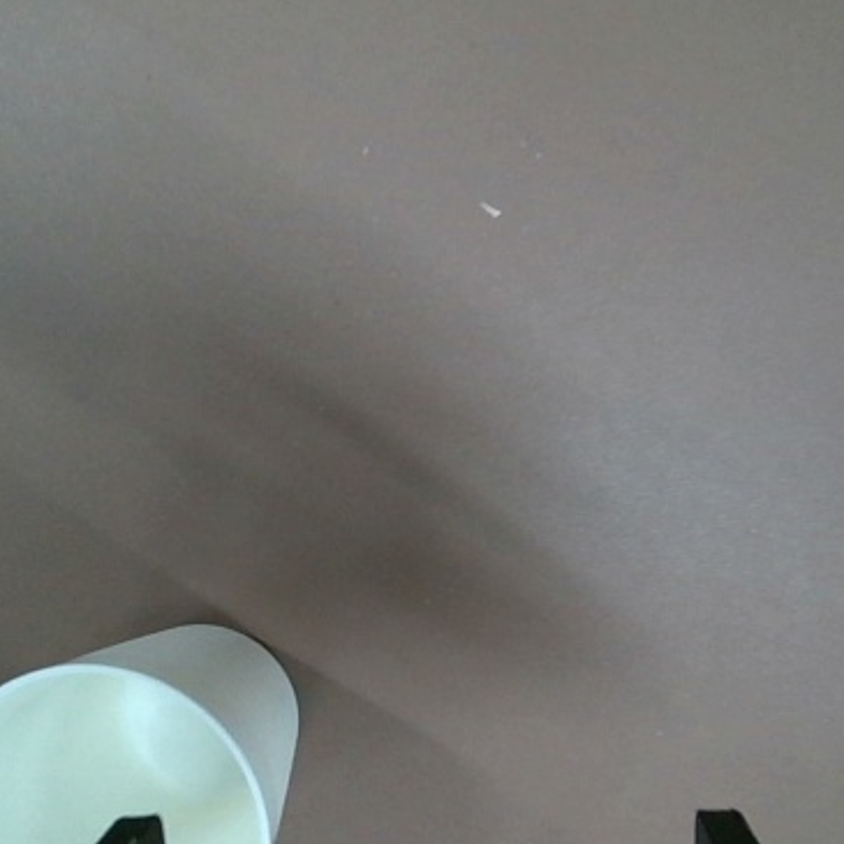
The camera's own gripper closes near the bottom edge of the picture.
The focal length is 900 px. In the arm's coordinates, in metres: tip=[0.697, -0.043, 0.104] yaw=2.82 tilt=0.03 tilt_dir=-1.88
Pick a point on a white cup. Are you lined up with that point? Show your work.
White cup: at (172, 724)
Spot straight below the gripper: (449, 671)
Error right in the picture: about -0.083 m
Error up in the picture: about -0.015 m
Picture right, in the arm's axes = (cos(yaw), sin(yaw)) = (cos(2.82), sin(2.82)) = (-0.949, 0.316)
Picture up, in the arm's axes = (-sin(yaw), cos(yaw)) = (-0.316, -0.949)
Move = error right * picture right + error up * picture up = -0.083 * (-0.949, 0.316) + (-0.015) * (-0.316, -0.949) = (0.084, -0.012) m
New position = tip + move = (0.697, -0.043) + (0.084, -0.012) = (0.781, -0.055) m
Length of the move = sqrt(0.084^2 + (-0.012)^2) = 0.085 m
Lined up (within 0.02 m)? 0.085 >= 0.02, so no
